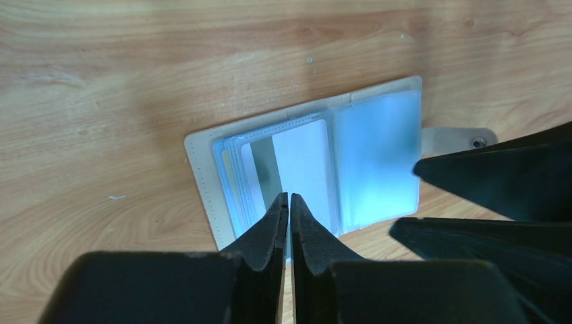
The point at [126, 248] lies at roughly 15.7 centimetres from the camera.
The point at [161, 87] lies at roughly 13.9 centimetres from the camera.
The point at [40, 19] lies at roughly 11.3 centimetres from the camera.
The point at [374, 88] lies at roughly 18.9 centimetres from the camera.
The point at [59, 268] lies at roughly 14.6 centimetres from the camera.
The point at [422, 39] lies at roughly 19.6 centimetres from the camera.
